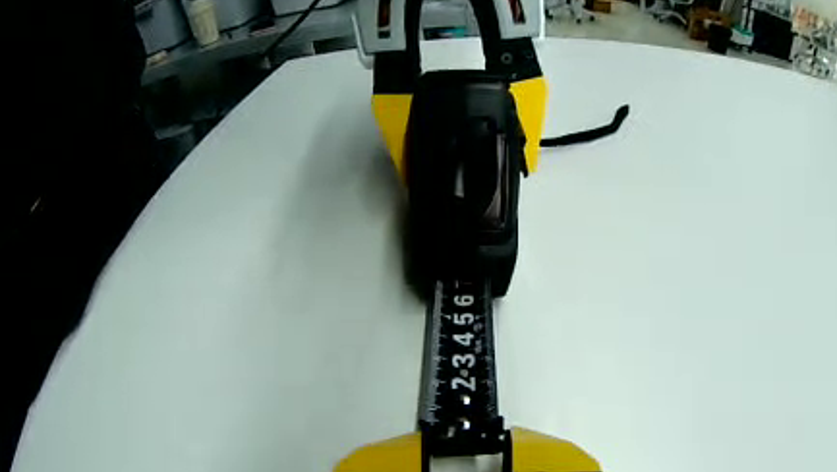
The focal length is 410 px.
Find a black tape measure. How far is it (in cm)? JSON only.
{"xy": [461, 424], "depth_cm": 12.1}
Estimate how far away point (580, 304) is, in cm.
17.8
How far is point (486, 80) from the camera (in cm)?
15.9
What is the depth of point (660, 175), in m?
0.257
